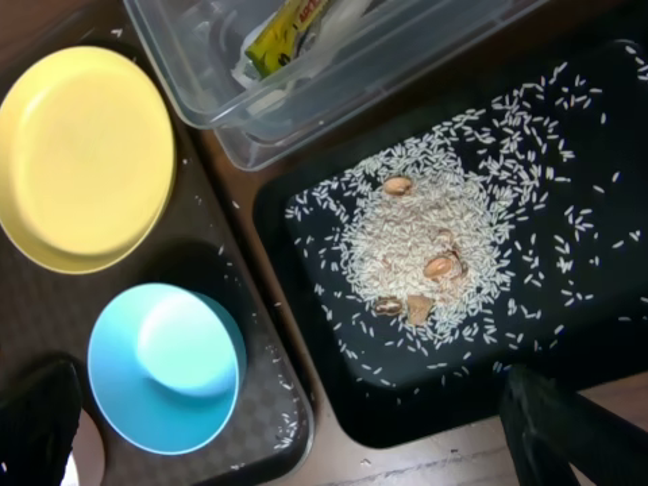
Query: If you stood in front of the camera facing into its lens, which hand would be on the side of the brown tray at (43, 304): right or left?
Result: right
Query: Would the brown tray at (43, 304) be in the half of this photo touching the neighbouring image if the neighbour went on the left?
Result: yes
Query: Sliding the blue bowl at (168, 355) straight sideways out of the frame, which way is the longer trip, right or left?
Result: right
